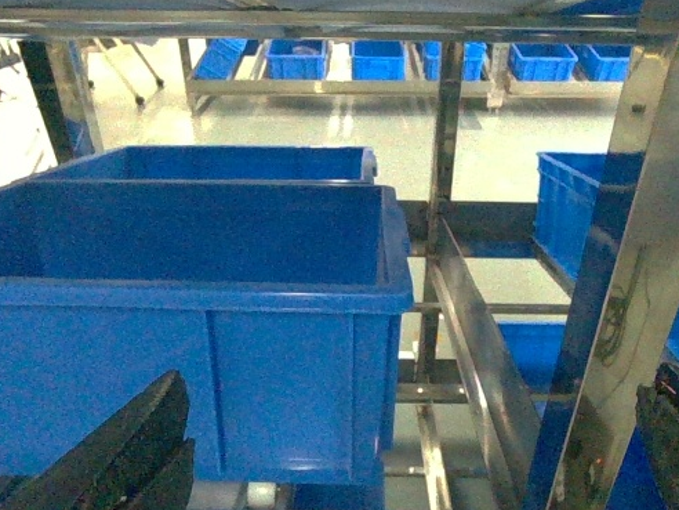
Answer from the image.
[INFO] 3D dist pixel (75, 310) to pixel (323, 297) (centimetres): 17.2
[INFO] pixel (308, 329) depth estimate (centimetres): 38.5
[INFO] pixel (643, 107) depth estimate (centimetres): 22.6
[INFO] distance pixel (543, 242) to pixel (643, 107) (centimetres): 79.9
[INFO] pixel (543, 242) vs pixel (363, 433) closest: pixel (363, 433)
[INFO] pixel (75, 310) depth value (centimetres): 39.2
[INFO] depth to pixel (370, 165) (centimetres): 87.7
[INFO] pixel (323, 297) depth (centimetres): 36.6
